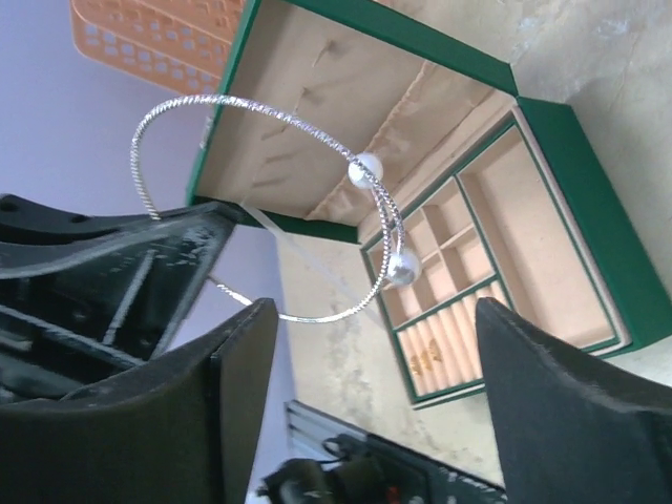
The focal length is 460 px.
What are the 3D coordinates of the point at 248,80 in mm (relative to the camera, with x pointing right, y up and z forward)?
(-54, 106, 290)

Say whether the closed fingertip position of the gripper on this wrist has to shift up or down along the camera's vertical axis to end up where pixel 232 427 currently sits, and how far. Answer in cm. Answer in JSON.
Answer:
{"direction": "down", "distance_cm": 2.2}

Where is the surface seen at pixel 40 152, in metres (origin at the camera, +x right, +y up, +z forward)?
(-0.422, 0.142, 0.696)

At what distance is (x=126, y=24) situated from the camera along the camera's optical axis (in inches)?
26.16

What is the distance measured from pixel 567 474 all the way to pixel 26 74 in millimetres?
842

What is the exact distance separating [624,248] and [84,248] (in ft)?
0.954

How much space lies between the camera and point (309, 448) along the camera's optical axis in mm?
762

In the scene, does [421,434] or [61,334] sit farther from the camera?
[421,434]

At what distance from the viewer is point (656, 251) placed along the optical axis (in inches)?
10.65

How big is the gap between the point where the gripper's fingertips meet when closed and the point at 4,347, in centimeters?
16.6

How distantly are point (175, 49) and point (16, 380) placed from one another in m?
0.592

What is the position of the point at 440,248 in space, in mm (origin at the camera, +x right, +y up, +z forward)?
(86, 3, 367)

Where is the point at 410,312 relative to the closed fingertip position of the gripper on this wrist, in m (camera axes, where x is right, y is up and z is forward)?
(0.058, -0.040, 0.283)

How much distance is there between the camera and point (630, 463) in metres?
0.054

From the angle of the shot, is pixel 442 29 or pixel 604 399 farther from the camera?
pixel 442 29

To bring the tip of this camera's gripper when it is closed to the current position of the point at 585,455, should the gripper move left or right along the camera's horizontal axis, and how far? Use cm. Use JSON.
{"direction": "right", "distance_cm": 2.5}

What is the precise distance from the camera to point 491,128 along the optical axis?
303mm

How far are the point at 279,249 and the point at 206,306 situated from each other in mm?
154

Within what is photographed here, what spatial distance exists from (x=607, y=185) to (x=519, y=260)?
7.7 cm

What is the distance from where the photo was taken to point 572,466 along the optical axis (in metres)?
0.070

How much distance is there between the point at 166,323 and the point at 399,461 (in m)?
0.413

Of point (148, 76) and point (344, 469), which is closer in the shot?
point (344, 469)

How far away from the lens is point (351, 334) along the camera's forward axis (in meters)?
0.618

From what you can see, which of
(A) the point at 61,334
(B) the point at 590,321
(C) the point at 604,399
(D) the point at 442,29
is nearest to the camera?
(C) the point at 604,399

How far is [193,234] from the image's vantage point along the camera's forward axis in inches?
7.55

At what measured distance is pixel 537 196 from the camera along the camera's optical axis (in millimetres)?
300

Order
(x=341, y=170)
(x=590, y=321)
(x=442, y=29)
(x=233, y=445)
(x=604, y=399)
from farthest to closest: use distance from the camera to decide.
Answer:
1. (x=442, y=29)
2. (x=341, y=170)
3. (x=590, y=321)
4. (x=233, y=445)
5. (x=604, y=399)
